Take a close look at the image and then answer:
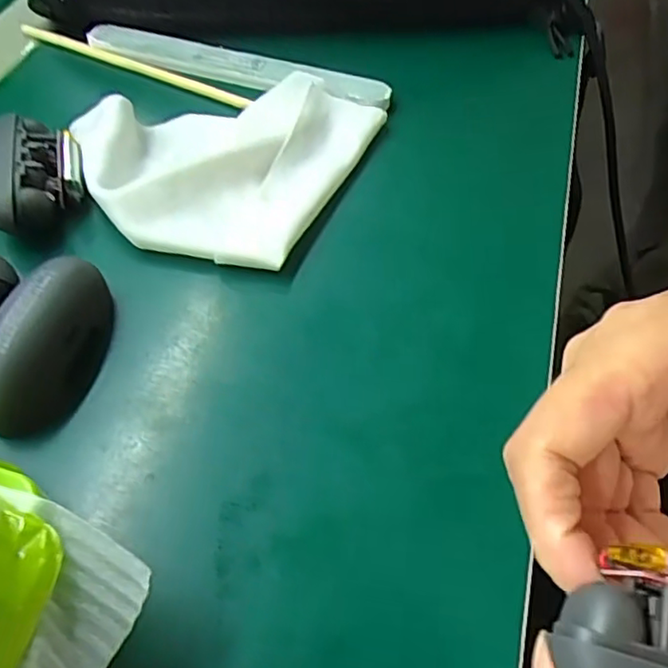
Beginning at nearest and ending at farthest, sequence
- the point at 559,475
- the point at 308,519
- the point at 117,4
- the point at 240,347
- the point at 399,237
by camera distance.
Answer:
the point at 559,475, the point at 308,519, the point at 240,347, the point at 399,237, the point at 117,4

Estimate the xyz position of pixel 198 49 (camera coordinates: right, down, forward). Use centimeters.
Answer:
(-7.3, -15.3, 34.0)

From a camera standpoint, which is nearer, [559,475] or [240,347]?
[559,475]

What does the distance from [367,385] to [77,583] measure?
0.364 feet

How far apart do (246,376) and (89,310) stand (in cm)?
6.3

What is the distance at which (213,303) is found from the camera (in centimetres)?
24.8

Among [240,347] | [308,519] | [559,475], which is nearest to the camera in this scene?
[559,475]

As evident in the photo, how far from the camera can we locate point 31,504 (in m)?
0.170

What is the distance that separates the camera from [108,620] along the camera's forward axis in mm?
158

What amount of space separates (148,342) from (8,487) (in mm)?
79

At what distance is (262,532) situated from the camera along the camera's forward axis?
0.195 metres

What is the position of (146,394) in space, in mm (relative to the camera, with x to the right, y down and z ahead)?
(-67, 22, 225)

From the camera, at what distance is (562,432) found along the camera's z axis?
0.512 ft

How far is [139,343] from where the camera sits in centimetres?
23.9

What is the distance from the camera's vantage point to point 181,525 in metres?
0.195

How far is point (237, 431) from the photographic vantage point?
0.710 feet

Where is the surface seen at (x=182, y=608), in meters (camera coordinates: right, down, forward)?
(-0.044, 0.079, 0.181)

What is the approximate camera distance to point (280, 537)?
19.4 centimetres

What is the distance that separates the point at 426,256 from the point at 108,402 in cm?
13.9

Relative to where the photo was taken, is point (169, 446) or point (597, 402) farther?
point (169, 446)

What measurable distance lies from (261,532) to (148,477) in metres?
0.042

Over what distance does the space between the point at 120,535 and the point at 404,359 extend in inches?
4.41

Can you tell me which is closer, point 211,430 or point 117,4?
point 211,430
